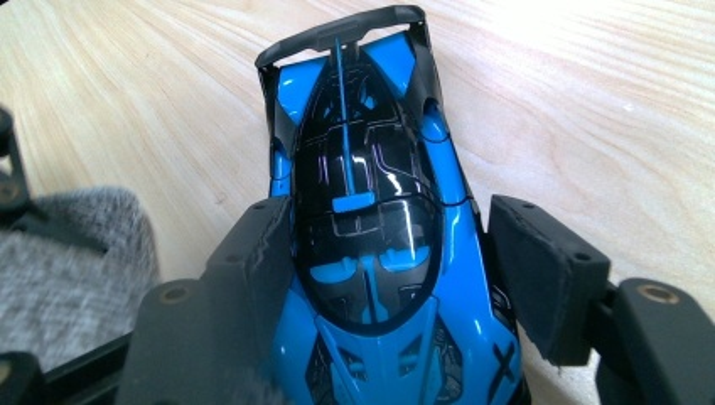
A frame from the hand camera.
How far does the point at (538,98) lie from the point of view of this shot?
5.7in

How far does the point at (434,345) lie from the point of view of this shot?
3.4in

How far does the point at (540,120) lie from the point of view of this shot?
5.5in

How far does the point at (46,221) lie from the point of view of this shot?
4.4in

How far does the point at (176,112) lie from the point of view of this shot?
7.8in

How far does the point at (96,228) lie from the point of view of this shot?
5.0in

